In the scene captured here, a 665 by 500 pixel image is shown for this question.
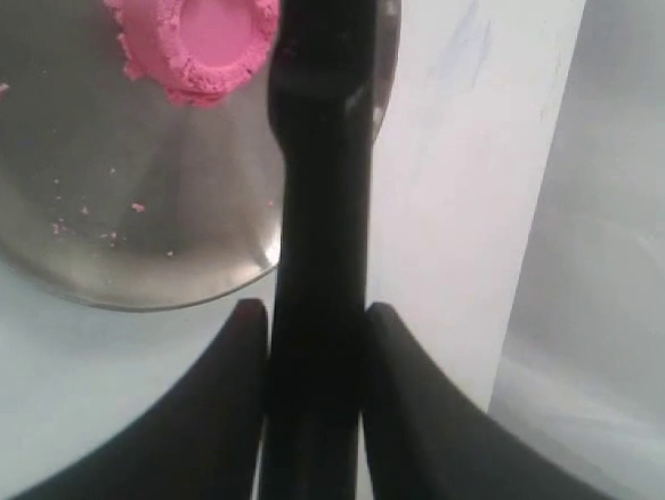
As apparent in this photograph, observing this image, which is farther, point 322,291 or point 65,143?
point 65,143

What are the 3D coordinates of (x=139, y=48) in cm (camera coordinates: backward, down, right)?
(-25.1, -9.1, -8.7)

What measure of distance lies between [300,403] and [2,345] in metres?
0.197

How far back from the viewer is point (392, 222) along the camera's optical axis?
16.59 inches

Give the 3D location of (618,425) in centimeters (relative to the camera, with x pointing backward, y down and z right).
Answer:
(-70.3, 21.1, 34.7)

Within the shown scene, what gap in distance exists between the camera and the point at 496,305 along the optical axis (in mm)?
578

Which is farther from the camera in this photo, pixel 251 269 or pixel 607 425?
pixel 607 425

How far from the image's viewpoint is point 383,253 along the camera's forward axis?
1.393ft

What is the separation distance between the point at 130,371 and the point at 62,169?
0.377 feet

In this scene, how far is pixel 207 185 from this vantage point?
0.967 ft

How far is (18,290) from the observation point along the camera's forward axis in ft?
0.819

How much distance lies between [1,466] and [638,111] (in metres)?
0.621

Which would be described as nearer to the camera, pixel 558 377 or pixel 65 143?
pixel 65 143

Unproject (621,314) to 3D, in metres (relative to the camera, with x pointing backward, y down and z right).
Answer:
(-0.662, 0.074, 0.332)

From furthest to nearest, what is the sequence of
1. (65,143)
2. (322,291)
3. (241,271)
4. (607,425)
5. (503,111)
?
(607,425) → (503,111) → (241,271) → (65,143) → (322,291)

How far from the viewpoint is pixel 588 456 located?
736mm

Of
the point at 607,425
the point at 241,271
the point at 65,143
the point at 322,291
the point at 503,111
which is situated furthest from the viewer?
the point at 607,425

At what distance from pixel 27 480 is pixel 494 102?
16.42 inches

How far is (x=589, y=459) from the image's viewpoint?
735mm

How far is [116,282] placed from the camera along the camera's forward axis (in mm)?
274

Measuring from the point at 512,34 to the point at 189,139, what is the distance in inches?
12.32

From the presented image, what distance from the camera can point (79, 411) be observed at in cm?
28.6

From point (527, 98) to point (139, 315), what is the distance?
389 mm
